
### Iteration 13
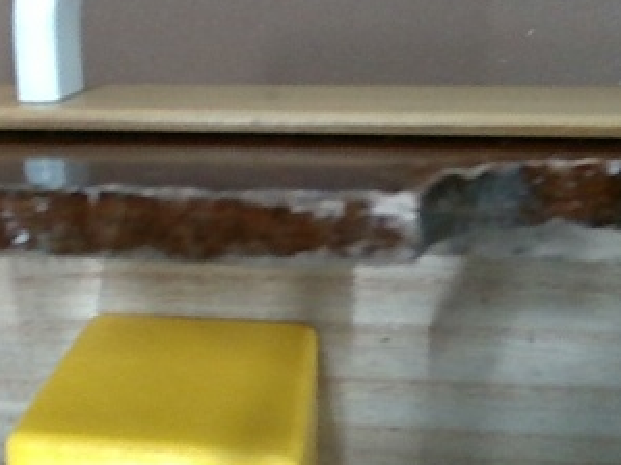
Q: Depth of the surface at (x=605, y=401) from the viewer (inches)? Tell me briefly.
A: I'd estimate 7 inches.
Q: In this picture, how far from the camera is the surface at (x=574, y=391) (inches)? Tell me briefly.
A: Estimated at 7 inches.

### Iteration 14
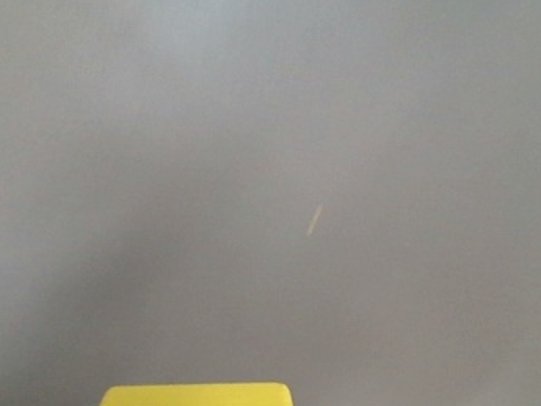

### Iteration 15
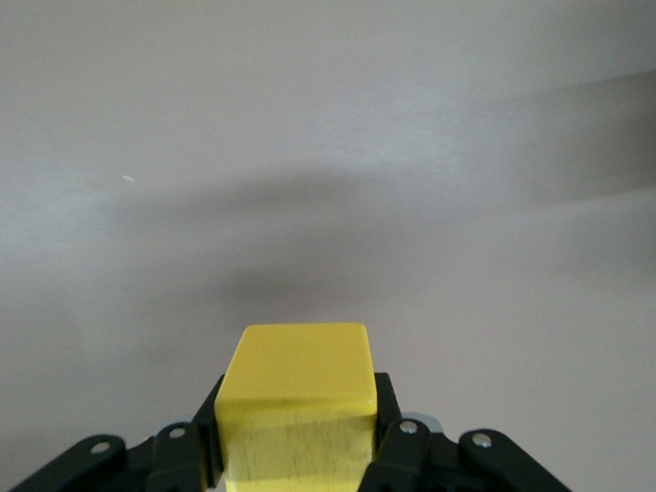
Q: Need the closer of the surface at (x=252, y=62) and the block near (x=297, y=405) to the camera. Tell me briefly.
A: The block near (x=297, y=405) is closer to the camera.
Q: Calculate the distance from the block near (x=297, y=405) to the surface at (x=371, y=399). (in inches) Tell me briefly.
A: approx 1 inch
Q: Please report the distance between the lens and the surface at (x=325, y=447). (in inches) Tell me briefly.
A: Somewhere near 5 inches.
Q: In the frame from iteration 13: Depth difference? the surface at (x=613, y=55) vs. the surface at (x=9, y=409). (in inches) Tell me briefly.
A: by 3 inches

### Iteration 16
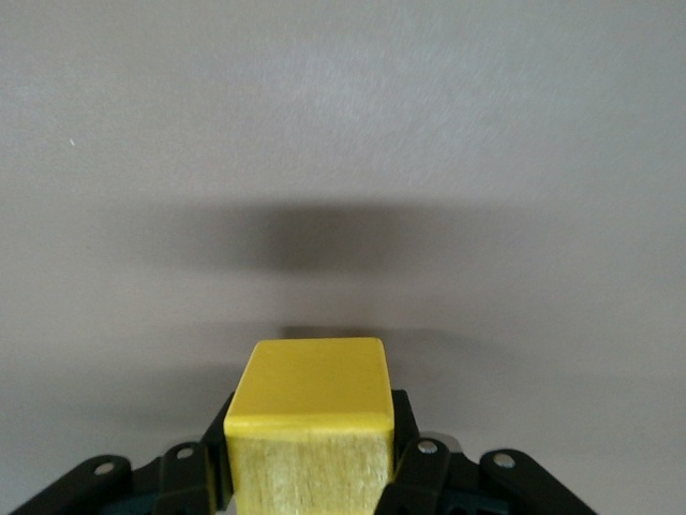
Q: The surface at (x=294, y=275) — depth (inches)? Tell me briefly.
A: 7 inches, roughly.
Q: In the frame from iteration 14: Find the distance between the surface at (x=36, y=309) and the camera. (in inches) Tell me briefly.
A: That's 19 inches.
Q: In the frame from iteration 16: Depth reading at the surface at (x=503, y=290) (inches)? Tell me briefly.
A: The camera is 7 inches from the surface at (x=503, y=290).
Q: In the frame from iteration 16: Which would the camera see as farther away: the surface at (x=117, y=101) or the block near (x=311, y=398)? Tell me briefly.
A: I'd go with the surface at (x=117, y=101).
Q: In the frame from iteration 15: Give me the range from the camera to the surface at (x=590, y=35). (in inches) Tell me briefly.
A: It's about 13 inches away.
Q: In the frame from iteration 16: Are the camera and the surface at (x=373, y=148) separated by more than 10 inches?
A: No.
